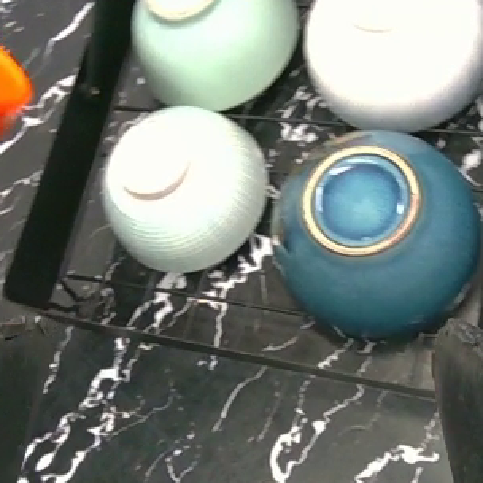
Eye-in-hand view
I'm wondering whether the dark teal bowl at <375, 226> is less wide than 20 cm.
yep
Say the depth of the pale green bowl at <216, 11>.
approximately 43.2 cm
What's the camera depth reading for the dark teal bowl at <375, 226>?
approximately 34.7 cm
